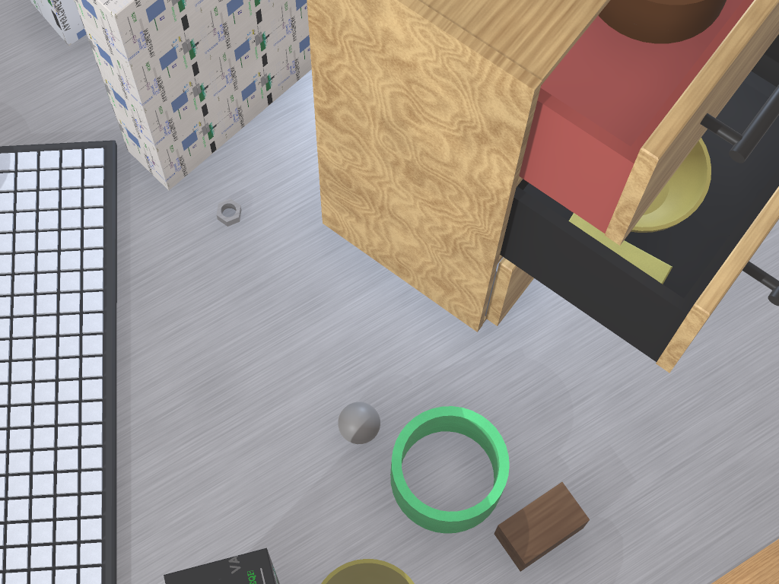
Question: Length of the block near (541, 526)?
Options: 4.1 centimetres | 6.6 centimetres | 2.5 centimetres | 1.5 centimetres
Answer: 6.6 centimetres

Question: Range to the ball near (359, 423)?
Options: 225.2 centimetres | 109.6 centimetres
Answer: 109.6 centimetres

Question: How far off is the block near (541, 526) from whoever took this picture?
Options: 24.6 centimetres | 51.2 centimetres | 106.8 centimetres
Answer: 106.8 centimetres

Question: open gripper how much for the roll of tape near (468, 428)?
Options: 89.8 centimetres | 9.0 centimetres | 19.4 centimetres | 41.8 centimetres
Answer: 9.0 centimetres

